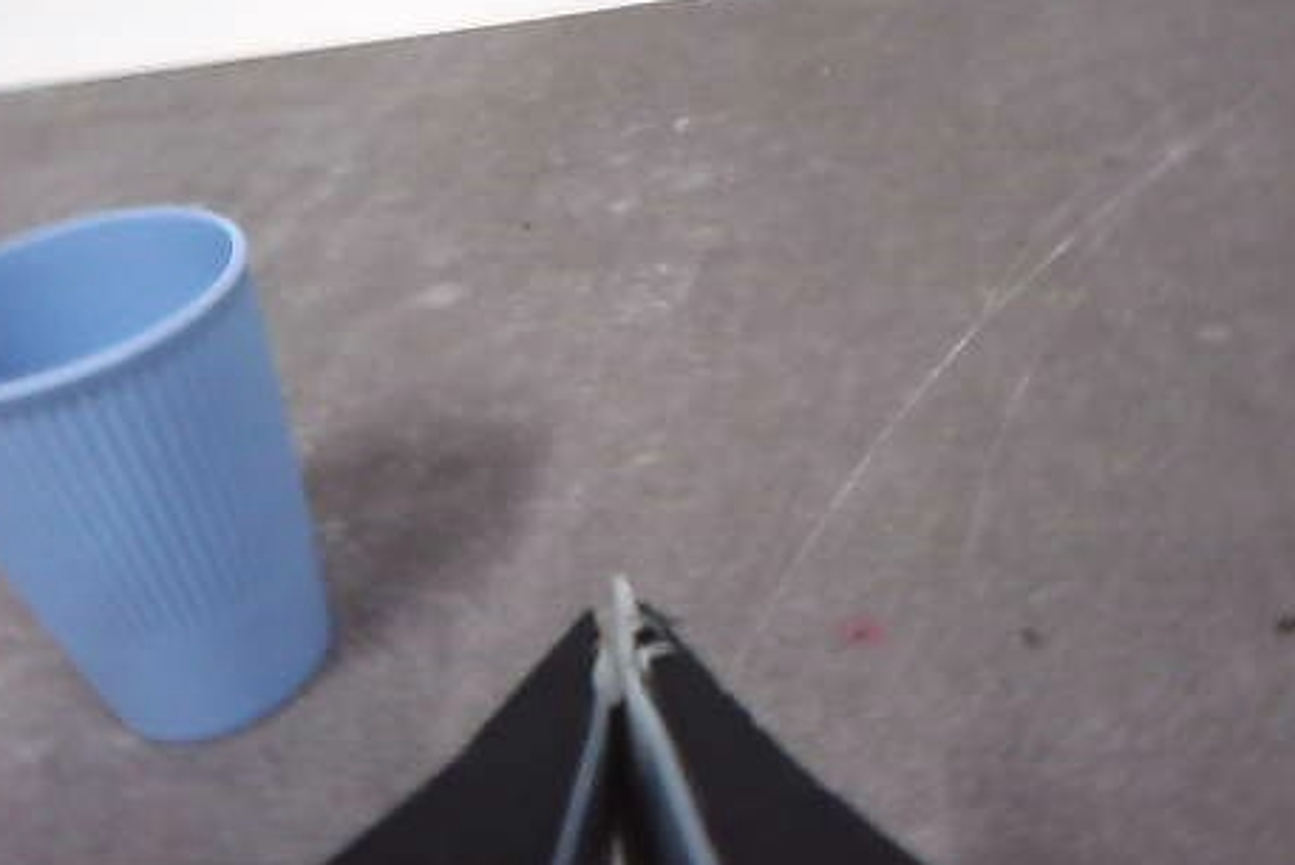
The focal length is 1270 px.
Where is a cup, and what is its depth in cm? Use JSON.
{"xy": [114, 463], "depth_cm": 25.4}
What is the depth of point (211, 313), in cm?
26.0
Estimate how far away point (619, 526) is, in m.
0.343
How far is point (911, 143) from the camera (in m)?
0.506
